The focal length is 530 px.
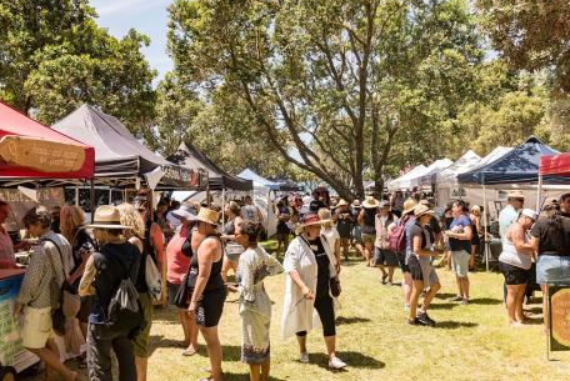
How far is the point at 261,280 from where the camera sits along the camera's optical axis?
5.04 metres

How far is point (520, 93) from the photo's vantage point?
40.1m

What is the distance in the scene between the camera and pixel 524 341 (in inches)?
278

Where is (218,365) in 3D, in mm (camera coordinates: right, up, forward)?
(-695, -1813, 5452)

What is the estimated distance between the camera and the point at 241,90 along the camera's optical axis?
21.8 meters

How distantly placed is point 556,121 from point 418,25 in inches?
634

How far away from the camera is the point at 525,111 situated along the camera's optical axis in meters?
38.3

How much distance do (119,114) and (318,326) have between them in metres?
18.5

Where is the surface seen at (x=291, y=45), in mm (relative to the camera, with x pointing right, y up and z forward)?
(243, 5481, 20178)

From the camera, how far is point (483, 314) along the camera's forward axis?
28.5 ft

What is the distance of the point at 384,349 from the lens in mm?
6885

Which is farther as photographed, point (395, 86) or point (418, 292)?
point (395, 86)

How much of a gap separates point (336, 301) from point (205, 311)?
2.65 metres

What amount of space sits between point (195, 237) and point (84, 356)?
1.95 meters

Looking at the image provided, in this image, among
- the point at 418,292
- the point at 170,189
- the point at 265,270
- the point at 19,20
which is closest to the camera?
the point at 265,270

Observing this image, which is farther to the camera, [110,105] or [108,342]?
[110,105]

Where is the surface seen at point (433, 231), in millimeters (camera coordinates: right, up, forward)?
(3321, -931, 12154)

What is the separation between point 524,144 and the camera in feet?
43.4

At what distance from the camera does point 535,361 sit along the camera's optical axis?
629 centimetres

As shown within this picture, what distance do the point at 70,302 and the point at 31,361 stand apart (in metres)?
0.85

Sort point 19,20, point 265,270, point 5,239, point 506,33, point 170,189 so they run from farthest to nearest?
1. point 19,20
2. point 170,189
3. point 506,33
4. point 5,239
5. point 265,270

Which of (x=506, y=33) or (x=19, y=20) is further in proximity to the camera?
(x=19, y=20)

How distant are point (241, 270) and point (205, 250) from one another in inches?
16.5
